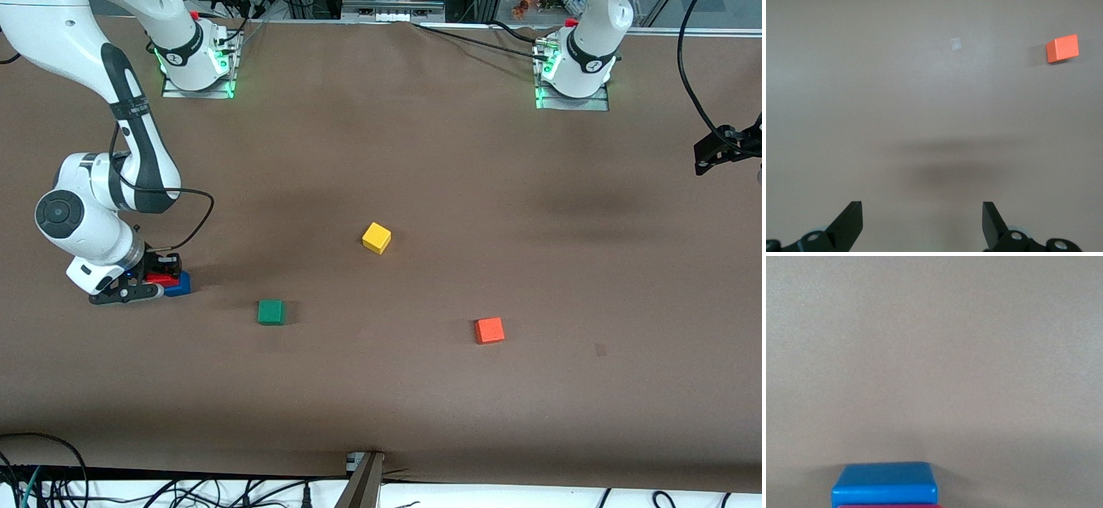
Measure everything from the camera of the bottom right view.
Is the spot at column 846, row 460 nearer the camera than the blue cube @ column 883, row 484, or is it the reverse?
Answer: The nearer one is the blue cube @ column 883, row 484.
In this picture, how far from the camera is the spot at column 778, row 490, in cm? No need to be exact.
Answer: Estimated at 21 cm.
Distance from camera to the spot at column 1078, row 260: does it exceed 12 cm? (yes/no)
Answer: yes
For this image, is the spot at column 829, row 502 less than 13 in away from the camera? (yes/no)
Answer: yes
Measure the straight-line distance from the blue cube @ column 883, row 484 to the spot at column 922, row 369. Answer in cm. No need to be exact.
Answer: About 7 cm apart.
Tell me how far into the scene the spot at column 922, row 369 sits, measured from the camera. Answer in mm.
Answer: Roughly 215 mm from the viewpoint.
